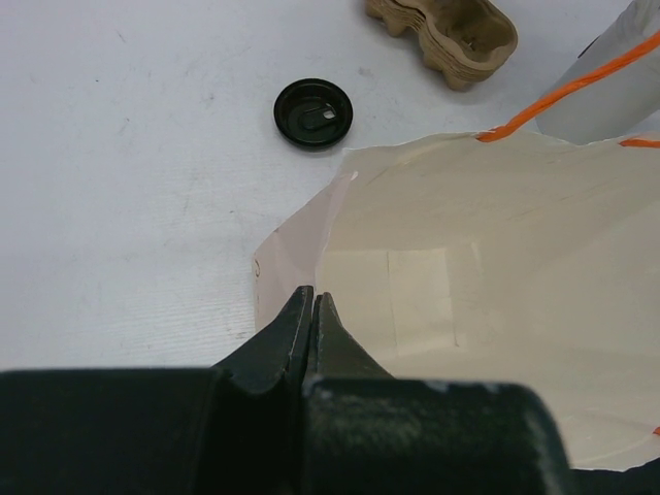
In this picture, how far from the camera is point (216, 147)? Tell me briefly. Around 17.9 inches.
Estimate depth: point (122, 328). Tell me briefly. Point (122, 328) sits about 15.0 inches away.
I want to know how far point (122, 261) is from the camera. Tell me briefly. I'd estimate 15.8 inches.
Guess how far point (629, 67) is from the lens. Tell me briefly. Looks like 16.2 inches.
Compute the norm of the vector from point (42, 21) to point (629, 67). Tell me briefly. They're about 25.7 inches apart.
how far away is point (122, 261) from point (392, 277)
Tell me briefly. I'd say 10.5 inches.
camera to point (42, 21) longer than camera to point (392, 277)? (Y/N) Y
